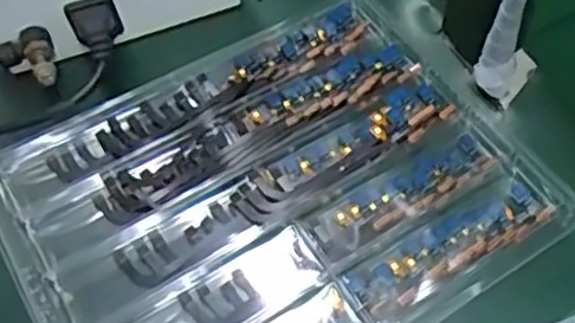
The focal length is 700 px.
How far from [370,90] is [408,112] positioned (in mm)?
30

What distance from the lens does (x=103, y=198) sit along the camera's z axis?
1.364 ft

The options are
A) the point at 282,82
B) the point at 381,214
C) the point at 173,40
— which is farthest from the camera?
the point at 173,40

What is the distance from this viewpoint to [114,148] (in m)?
0.43

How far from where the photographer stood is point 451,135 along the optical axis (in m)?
0.42

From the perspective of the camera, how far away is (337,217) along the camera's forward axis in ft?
1.31

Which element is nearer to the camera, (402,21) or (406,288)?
(406,288)

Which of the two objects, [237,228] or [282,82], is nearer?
[237,228]

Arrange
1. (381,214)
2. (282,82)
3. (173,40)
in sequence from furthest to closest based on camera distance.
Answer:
(173,40) → (282,82) → (381,214)

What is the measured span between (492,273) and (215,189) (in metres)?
0.16

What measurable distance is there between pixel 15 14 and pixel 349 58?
8.02 inches

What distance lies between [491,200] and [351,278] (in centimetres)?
9.5

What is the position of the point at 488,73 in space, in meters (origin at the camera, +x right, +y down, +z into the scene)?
(0.124, -0.054, 0.417)

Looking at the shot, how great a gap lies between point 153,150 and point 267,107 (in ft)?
0.24

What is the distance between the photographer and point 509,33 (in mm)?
397

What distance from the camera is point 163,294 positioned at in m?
0.38

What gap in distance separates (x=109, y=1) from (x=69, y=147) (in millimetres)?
96

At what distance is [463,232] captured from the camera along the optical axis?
15.15 inches

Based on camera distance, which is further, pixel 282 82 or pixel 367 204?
pixel 282 82

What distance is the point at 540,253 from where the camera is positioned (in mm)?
371

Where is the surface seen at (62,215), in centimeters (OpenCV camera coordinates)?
(-12.6, 3.1, 41.9)

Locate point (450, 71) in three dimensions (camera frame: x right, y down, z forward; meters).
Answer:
(0.107, -0.059, 0.446)

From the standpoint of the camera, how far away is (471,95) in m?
0.43
